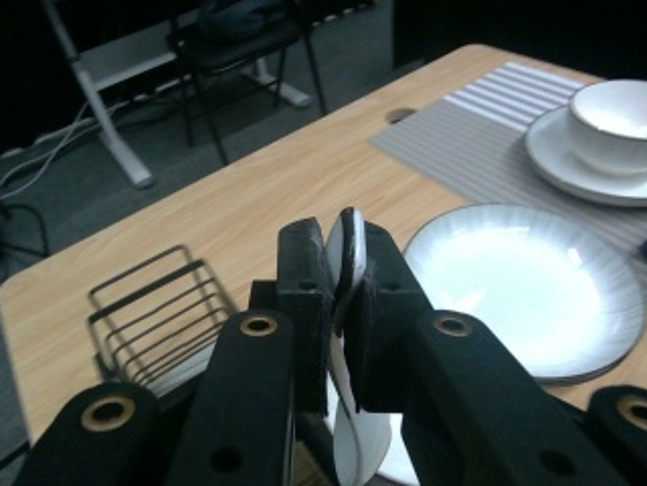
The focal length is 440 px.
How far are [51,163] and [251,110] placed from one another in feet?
2.92

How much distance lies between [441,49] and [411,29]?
13.1 centimetres

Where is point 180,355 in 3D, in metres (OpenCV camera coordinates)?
(-0.128, 0.101, 0.385)

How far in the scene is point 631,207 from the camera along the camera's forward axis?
1.523 ft

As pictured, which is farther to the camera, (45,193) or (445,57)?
(45,193)

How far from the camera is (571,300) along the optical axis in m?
0.38

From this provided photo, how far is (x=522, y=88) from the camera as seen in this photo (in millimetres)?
648

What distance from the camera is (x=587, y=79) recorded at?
0.65m

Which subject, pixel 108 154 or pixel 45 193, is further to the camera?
pixel 108 154

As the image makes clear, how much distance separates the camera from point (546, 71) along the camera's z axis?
67.4cm

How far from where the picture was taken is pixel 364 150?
1.901 ft

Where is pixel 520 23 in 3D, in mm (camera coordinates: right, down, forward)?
(720, -806, 1666)

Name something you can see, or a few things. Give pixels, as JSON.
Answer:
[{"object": "white spoon", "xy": [358, 252]}]

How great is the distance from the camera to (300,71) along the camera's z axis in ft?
6.95

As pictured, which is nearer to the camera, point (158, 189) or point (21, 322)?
point (21, 322)

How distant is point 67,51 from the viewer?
150.4 cm

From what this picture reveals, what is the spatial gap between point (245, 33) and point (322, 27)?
1.33 m

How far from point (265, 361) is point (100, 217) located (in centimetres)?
165.2
